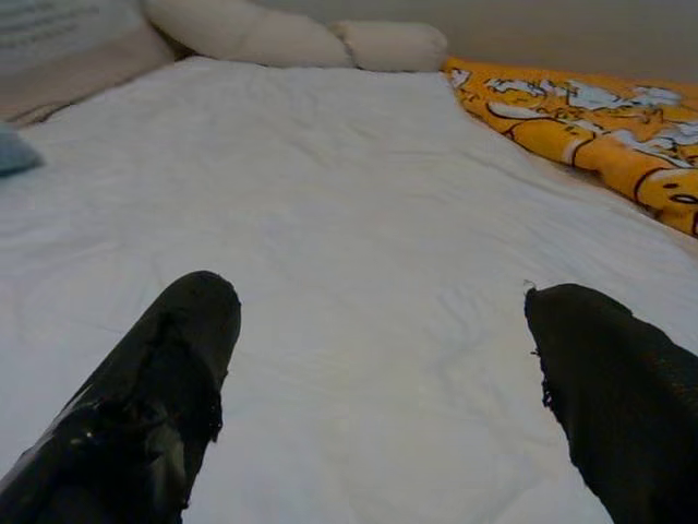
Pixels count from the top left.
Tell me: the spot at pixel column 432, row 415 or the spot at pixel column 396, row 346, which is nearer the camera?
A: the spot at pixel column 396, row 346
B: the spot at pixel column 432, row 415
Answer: B
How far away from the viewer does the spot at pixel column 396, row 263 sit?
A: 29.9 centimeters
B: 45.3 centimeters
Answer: B
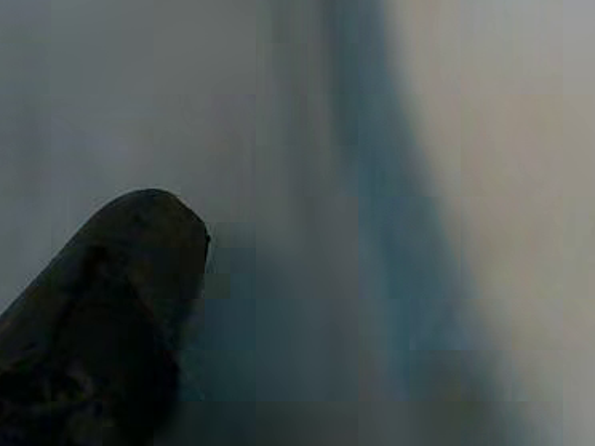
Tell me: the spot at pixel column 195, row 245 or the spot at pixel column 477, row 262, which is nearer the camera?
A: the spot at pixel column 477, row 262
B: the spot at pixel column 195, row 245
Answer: B
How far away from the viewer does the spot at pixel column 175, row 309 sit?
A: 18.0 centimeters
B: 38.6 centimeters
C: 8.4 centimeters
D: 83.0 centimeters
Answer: C
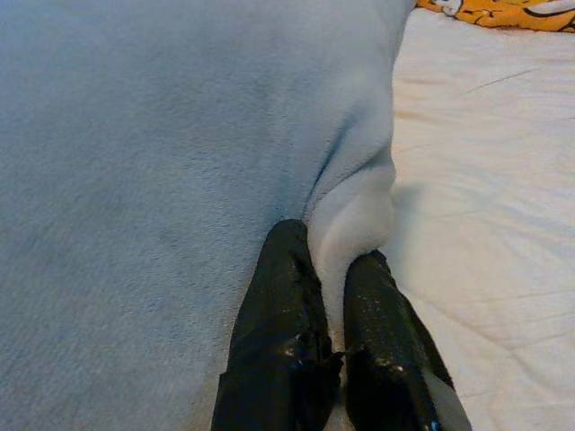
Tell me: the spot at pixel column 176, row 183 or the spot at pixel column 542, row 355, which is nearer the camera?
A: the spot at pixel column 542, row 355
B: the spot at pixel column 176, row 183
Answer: B
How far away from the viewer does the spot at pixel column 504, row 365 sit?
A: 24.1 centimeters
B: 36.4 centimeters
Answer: A
